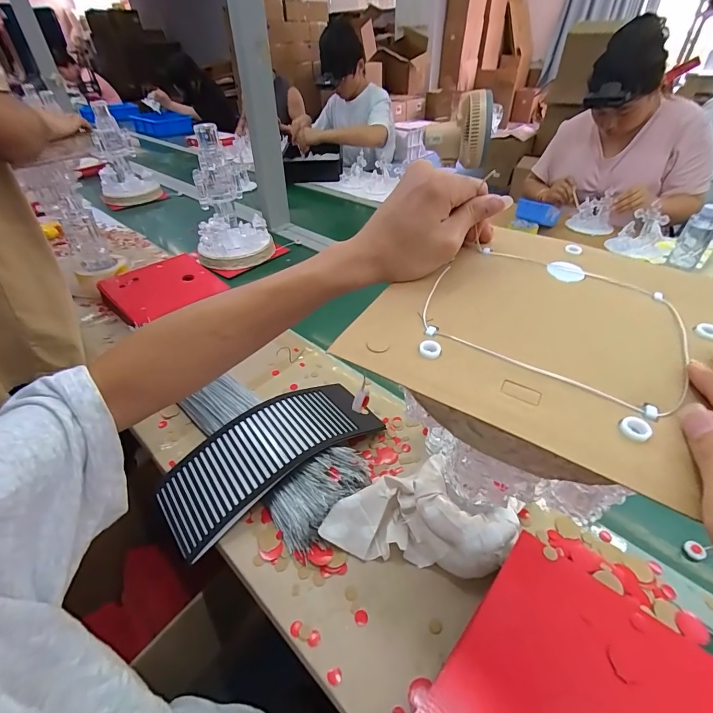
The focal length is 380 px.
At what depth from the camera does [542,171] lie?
1.388m

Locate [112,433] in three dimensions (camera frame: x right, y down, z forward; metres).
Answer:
(-0.186, 0.058, 0.290)

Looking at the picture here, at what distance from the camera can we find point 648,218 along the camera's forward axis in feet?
3.308

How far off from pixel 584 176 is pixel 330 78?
1.117 metres

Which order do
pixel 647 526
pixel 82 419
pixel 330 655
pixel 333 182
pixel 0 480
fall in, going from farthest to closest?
pixel 333 182 → pixel 647 526 → pixel 330 655 → pixel 82 419 → pixel 0 480

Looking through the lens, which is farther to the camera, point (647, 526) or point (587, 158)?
point (587, 158)

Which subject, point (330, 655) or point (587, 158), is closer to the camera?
point (330, 655)

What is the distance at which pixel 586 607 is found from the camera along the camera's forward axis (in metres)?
0.376

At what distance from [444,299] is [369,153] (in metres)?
1.527

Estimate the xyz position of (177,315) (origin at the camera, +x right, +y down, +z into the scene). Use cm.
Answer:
(-14.4, -3.3, 30.2)

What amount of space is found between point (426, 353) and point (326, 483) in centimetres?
32.8

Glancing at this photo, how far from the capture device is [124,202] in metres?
1.504

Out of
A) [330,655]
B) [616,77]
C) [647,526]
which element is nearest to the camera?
[330,655]

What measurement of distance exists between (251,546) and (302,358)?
0.346 metres

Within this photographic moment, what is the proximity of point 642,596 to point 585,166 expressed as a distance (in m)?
1.352

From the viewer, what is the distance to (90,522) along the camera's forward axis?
0.308m

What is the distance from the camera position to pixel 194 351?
0.972 feet

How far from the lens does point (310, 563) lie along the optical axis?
1.496 ft

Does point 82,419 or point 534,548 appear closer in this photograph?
point 82,419

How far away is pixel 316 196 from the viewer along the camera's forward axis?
63.72 inches

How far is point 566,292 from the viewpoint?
0.924ft

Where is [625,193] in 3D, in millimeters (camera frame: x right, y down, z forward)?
(758, -463, 1064)

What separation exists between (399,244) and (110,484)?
0.293m
